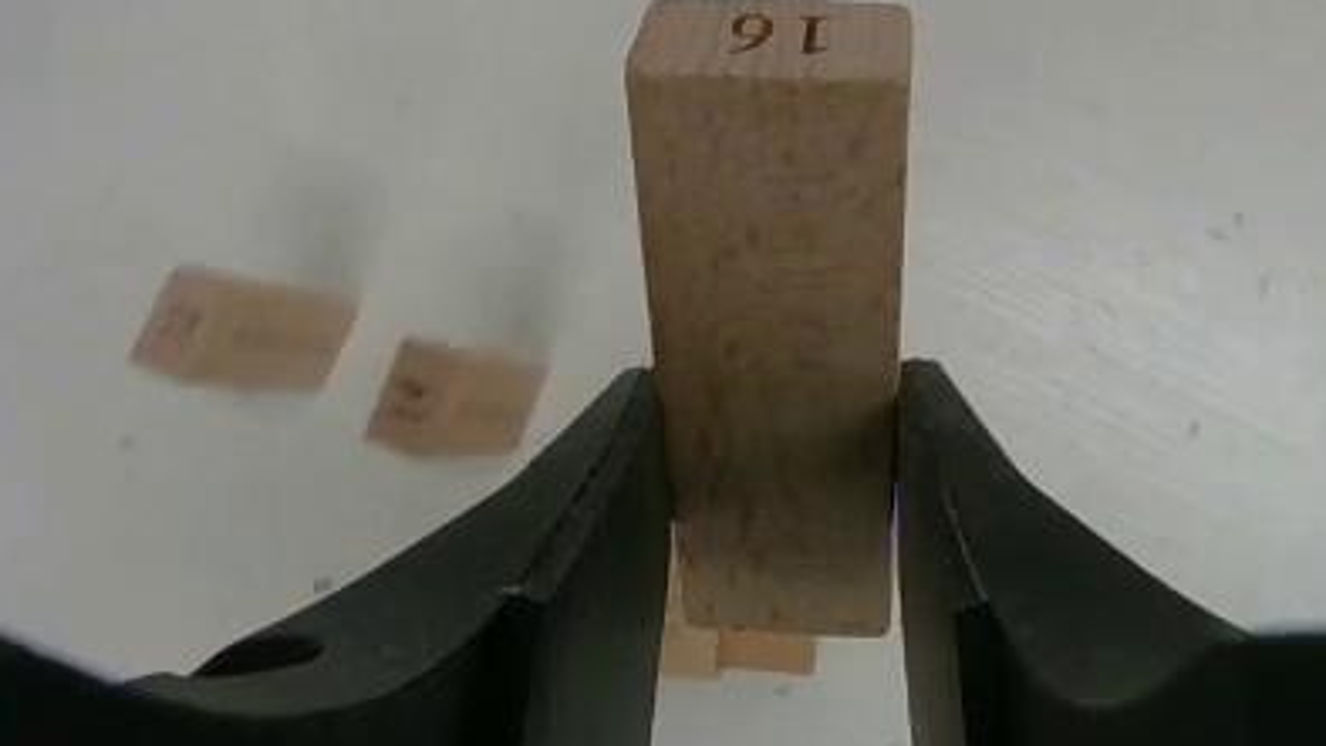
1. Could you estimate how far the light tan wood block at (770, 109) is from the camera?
about 11.8 cm
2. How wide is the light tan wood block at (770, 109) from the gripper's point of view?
about 2.4 cm
